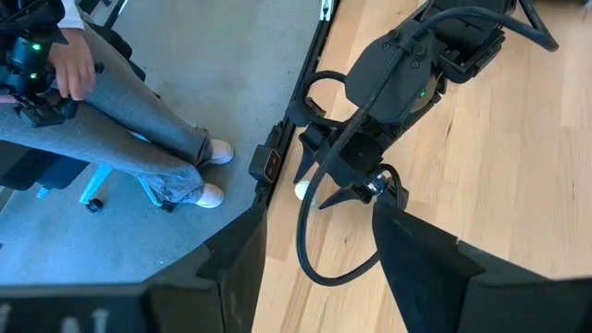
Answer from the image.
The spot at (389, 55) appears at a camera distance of 24 centimetres.
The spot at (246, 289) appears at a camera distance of 8 centimetres.
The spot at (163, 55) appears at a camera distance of 160 centimetres.
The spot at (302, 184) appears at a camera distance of 40 centimetres.
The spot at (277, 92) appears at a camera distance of 137 centimetres.
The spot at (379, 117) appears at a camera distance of 24 centimetres.
